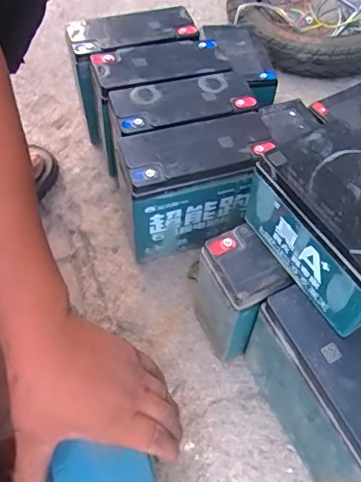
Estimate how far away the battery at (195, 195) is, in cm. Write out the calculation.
Edges: (119, 176), (274, 145)
Physical size ≈ 19.8 cm
Size in the image = √((274 - 119)² + (176 - 145)²) = 158 px
Focal length ≈ 480 px
Distance = focal length · physical size / size in the image = 480 · 19.8 / 158 = 60.2 cm
